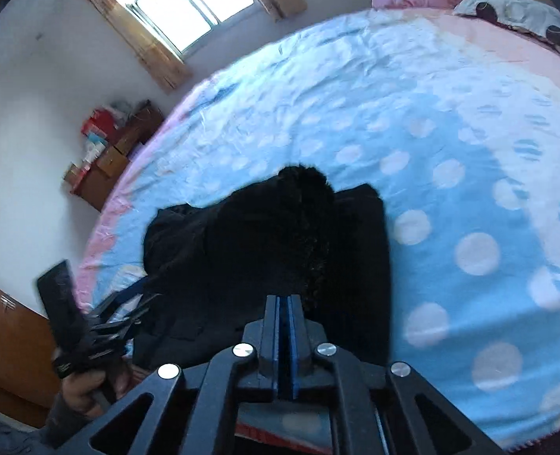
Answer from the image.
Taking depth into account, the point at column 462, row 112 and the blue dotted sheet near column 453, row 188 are 117 millimeters apart.
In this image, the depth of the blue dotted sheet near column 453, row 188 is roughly 151 millimeters.
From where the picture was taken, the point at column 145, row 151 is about 804 millimeters away.
